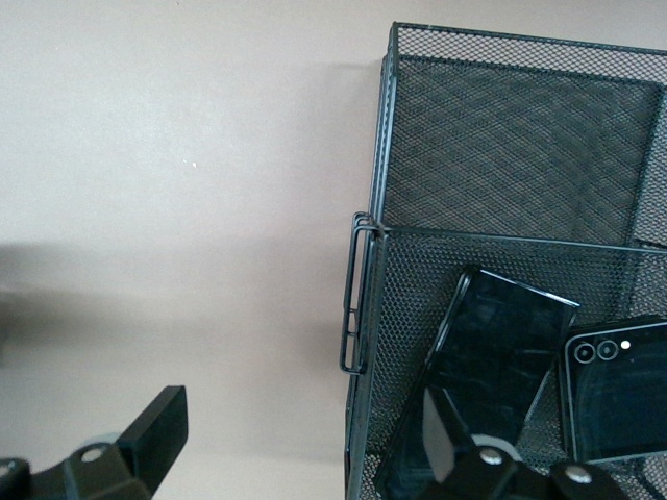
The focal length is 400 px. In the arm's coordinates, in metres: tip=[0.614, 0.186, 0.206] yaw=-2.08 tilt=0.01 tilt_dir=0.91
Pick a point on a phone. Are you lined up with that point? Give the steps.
Phone: at (612, 374)
Spot straight below the gripper: (324, 290)
Offset right in the picture ≈ 0.173 m
Offset up in the picture ≈ -0.023 m
Picture right, in the arm's axes = (cos(yaw), sin(yaw)) = (cos(-2.08), sin(-2.08)) = (-0.487, -0.873)
Picture up, in the arm's axes = (-sin(yaw), cos(yaw)) = (0.873, -0.487)
Move = offset right × picture right + offset up × picture up = 0.173 × (-0.487, -0.873) + (-0.023) × (0.873, -0.487) = (-0.104, -0.140) m
New position = tip + move = (0.614, 0.186) + (-0.104, -0.140) = (0.510, 0.046) m
Distance to move = √((-0.104)² + (-0.140)²) = 0.174 m
Lined up (within 0.02 m)? 0.174 ≥ 0.02, so no
